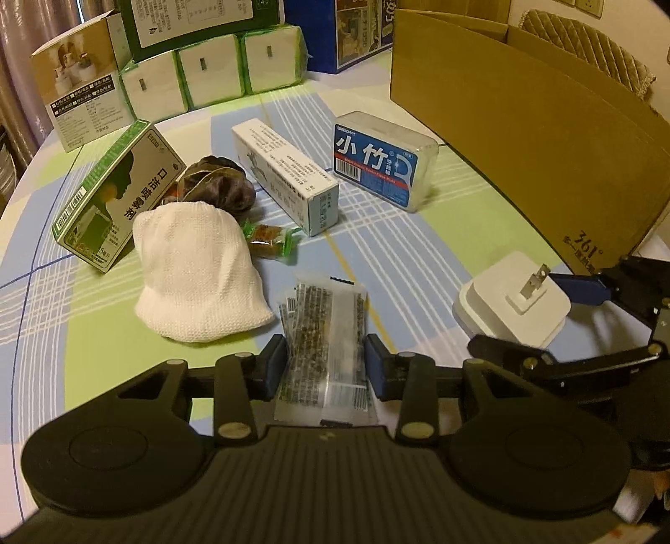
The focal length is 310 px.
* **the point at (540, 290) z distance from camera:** 0.15 meters.
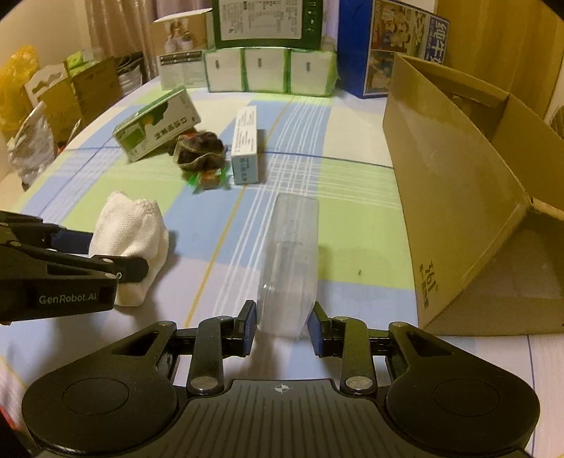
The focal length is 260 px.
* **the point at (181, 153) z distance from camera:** 0.27 meters.
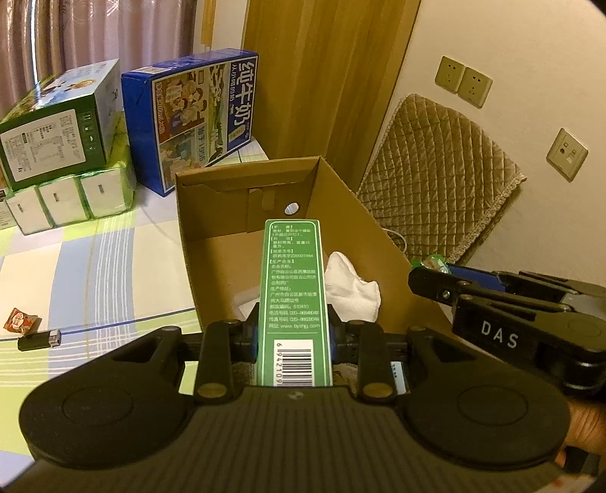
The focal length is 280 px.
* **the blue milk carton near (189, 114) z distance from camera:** 0.44 meters.
